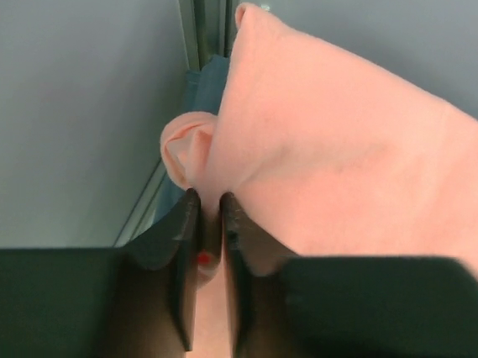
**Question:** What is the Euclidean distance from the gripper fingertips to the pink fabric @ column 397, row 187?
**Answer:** About 4 in.

